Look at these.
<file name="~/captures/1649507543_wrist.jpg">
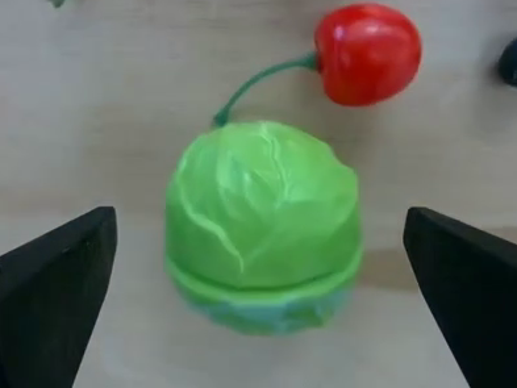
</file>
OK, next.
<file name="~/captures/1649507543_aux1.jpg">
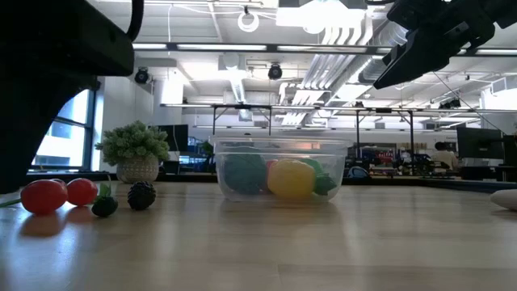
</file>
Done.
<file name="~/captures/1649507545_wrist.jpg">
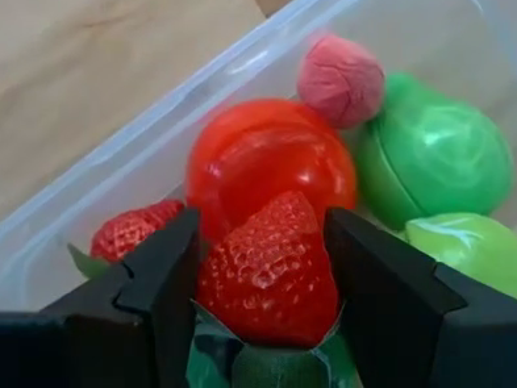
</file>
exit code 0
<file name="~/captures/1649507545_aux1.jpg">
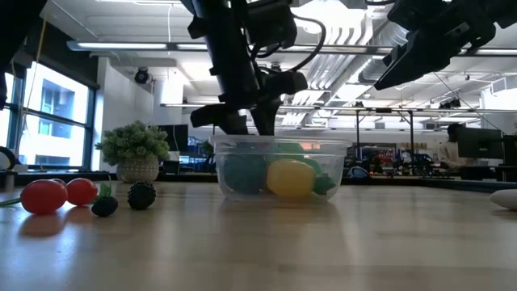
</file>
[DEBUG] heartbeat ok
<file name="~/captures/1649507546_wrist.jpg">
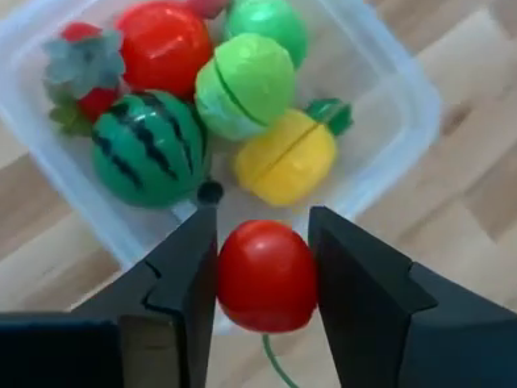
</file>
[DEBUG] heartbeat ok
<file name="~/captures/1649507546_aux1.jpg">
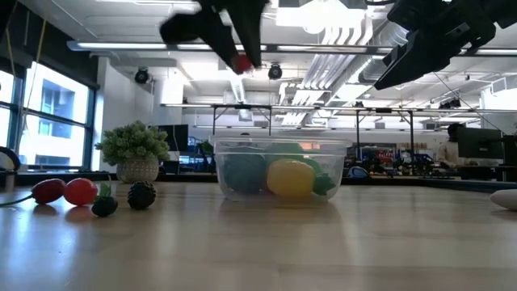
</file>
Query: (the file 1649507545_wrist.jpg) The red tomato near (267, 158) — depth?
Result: 12.1 centimeters from the camera.
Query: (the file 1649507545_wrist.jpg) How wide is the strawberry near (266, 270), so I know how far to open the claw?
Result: It's about 2.7 centimeters across.
